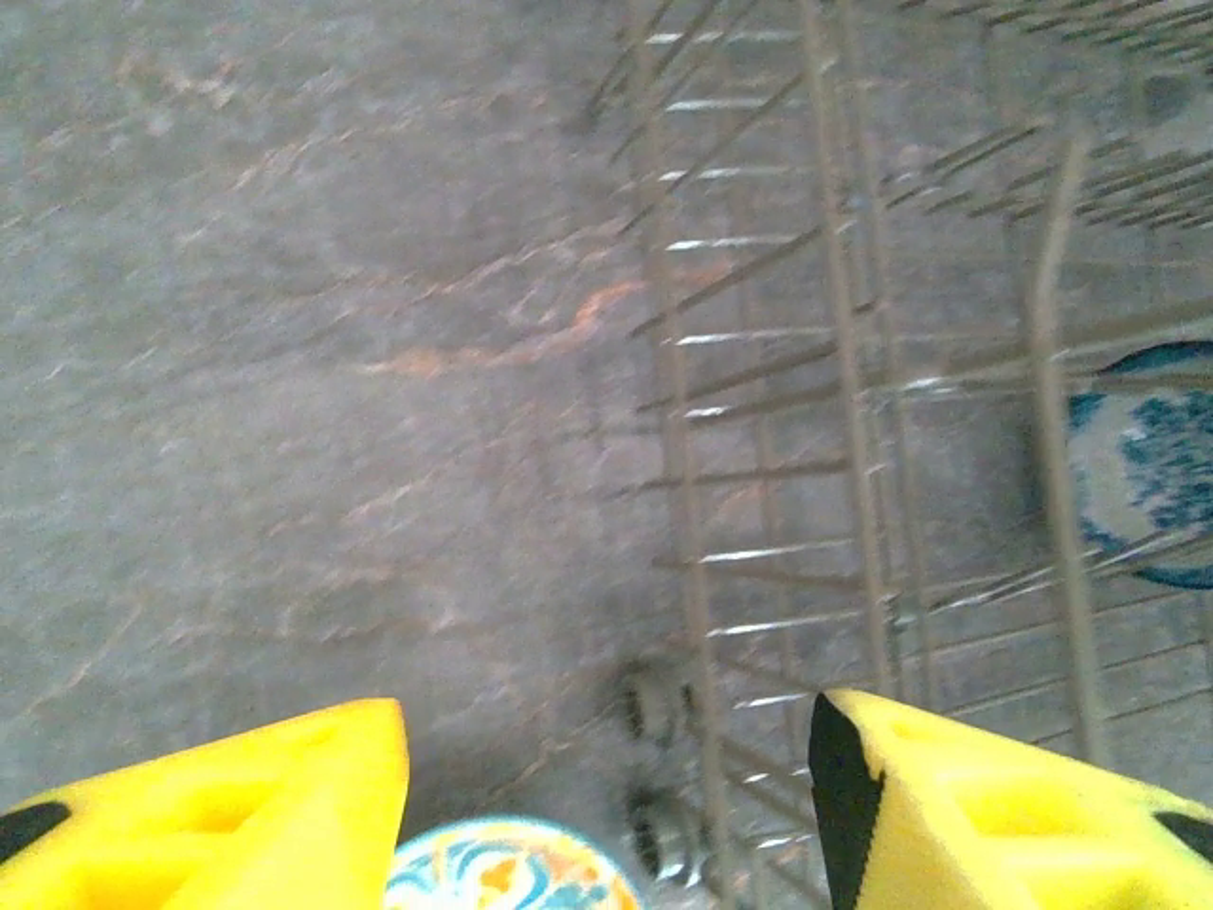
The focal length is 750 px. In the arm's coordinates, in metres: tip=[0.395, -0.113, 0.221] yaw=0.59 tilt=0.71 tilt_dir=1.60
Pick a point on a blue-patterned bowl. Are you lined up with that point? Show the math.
Blue-patterned bowl: pixel (1140, 444)
Going straight down, the gripper lands at: (383, 617)
Error right in the picture ≈ 0.382 m
Error up in the picture ≈ 0.079 m
Picture right, in the arm's axes = (cos(yaw), sin(yaw)) = (cos(0.59), sin(0.59)) = (0.831, 0.556)
Picture up, in the arm's axes = (-sin(yaw), cos(yaw)) = (-0.556, 0.831)
Move = error right × picture right + error up × picture up = 0.382 × (0.831, 0.556) + 0.079 × (-0.556, 0.831) = (0.274, 0.278) m
Goal = tip + move = (0.395, -0.113) + (0.274, 0.278) = (0.669, 0.165) m
Distance to move = √(0.274² + 0.278²) = 0.390 m
Lined up (within 0.02 m)? 0.390 ≥ 0.02, so no
